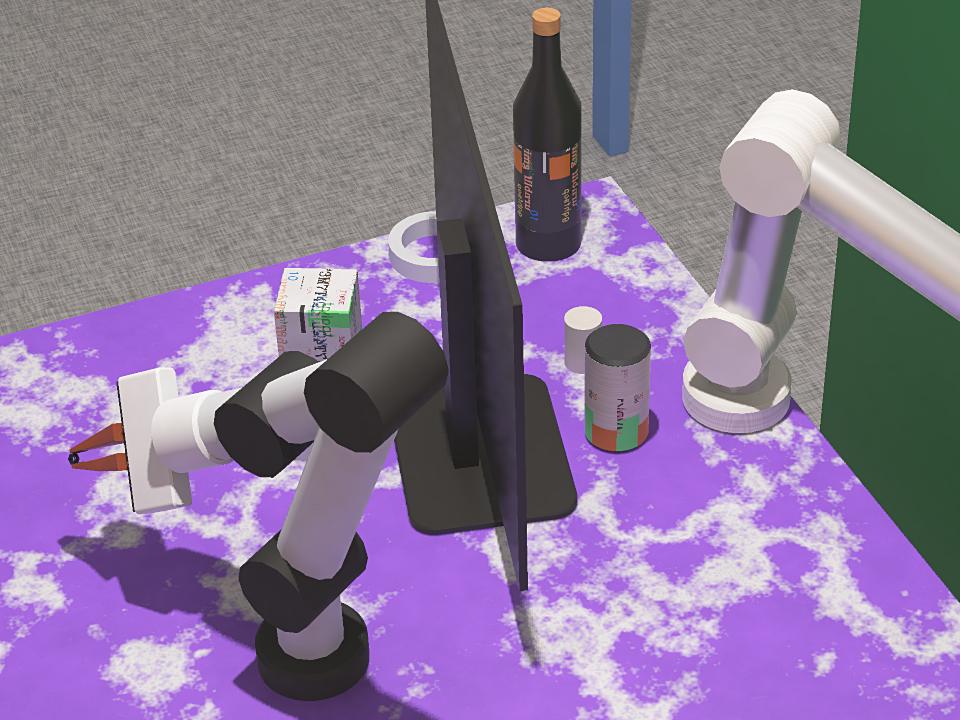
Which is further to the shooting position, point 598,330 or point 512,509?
point 598,330

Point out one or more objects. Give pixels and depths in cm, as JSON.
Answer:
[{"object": "bottle", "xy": [547, 151], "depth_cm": 236.8}, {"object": "can", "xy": [617, 387], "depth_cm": 215.0}]

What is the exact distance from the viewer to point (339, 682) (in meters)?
1.95

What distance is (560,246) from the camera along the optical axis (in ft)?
8.05

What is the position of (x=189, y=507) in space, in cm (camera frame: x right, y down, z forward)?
(-29.2, 14.8, 216.4)

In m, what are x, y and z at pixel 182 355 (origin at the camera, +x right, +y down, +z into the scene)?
(-0.325, -0.005, 2.351)

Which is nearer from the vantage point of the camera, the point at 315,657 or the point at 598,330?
the point at 315,657

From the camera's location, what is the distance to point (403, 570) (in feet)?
6.85

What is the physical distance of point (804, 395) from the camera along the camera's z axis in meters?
3.36

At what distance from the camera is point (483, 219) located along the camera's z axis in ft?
6.20

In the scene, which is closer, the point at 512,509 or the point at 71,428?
the point at 512,509

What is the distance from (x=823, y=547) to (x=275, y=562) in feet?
1.83

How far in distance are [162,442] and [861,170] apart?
69.5cm

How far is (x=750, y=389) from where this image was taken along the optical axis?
221.8 centimetres

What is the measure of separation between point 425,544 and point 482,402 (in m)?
0.15

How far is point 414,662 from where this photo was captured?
2.00 m

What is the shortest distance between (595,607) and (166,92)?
7.529 feet

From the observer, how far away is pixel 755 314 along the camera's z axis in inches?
84.64
